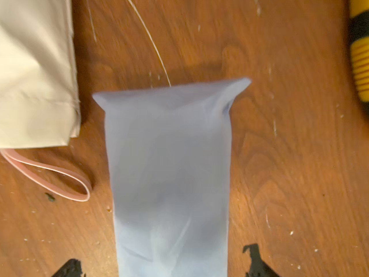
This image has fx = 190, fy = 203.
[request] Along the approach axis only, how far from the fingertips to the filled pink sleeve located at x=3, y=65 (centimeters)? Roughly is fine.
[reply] 5 cm
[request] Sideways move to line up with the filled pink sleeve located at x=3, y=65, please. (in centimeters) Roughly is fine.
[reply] left 9 cm
